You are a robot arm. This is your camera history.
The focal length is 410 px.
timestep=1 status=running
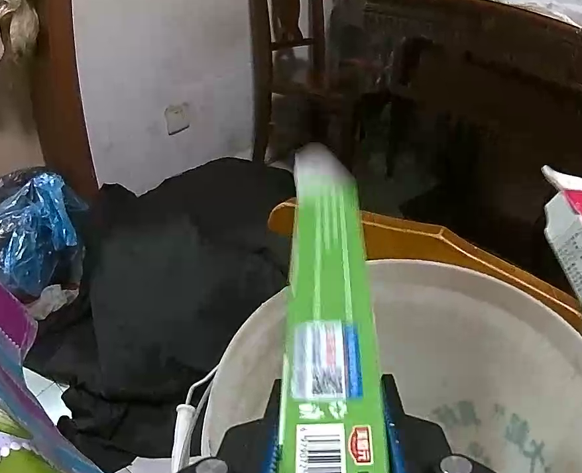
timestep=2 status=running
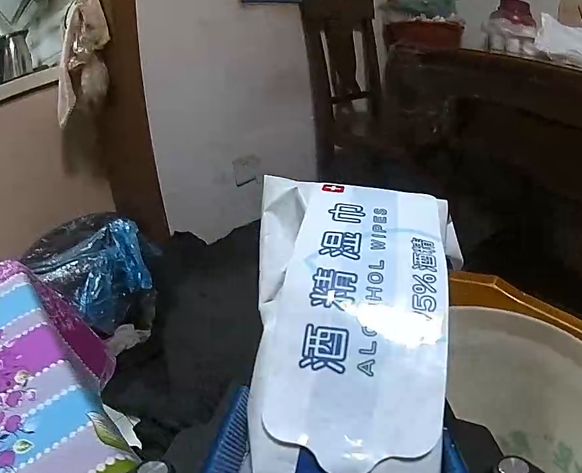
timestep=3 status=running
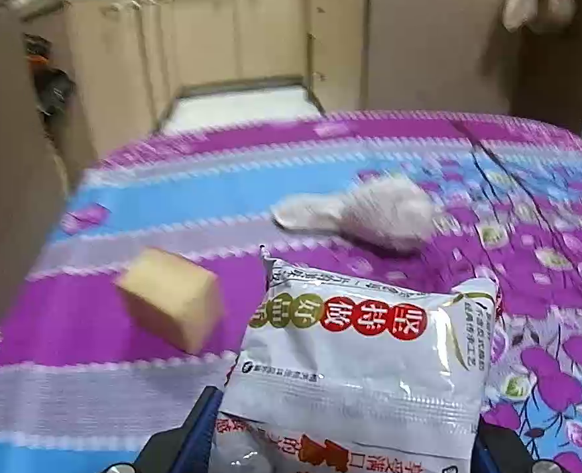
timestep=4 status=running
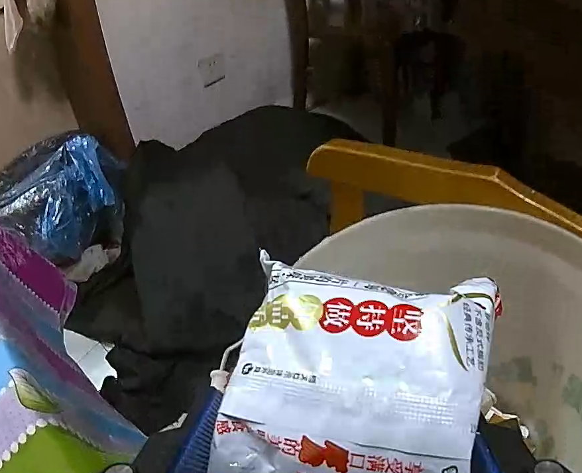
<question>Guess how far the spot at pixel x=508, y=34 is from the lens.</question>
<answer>About 21.0 inches.</answer>
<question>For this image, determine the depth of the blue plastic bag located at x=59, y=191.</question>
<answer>About 32.7 inches.</answer>
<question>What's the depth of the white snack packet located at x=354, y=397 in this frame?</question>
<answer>About 3.2 inches.</answer>
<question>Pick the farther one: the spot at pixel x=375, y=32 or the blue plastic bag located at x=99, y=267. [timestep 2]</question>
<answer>The spot at pixel x=375, y=32.</answer>
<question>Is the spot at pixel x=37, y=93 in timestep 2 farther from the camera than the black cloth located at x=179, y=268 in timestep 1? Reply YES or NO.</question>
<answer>YES.</answer>
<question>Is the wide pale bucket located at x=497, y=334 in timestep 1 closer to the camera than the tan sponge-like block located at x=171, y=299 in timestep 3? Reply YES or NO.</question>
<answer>NO.</answer>
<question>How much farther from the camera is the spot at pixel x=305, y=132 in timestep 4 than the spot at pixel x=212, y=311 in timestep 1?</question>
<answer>15.5 inches.</answer>
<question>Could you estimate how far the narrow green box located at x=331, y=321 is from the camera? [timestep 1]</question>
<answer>About 4.3 inches.</answer>
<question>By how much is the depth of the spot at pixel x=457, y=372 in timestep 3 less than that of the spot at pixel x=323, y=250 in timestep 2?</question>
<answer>1.2 inches.</answer>
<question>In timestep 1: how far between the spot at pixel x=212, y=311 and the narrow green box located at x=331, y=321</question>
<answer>About 27.3 inches.</answer>
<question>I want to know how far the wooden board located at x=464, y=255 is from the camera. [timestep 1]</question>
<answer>About 11.6 inches.</answer>
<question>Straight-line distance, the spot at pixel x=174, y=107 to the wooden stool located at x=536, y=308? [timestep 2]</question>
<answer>About 42.3 inches.</answer>
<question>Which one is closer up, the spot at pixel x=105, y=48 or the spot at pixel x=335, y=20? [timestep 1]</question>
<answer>The spot at pixel x=105, y=48.</answer>
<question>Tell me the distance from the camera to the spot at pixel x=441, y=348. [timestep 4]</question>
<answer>About 3.3 inches.</answer>
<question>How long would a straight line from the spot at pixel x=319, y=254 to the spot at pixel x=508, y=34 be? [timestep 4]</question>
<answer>About 22.6 inches.</answer>
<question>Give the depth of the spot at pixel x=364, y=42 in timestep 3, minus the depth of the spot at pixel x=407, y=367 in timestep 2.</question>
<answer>38.0 inches.</answer>
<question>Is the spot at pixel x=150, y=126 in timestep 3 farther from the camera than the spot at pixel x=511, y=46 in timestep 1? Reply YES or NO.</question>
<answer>YES.</answer>
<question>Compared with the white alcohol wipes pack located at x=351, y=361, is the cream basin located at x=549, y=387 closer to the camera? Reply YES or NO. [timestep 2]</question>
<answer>NO.</answer>
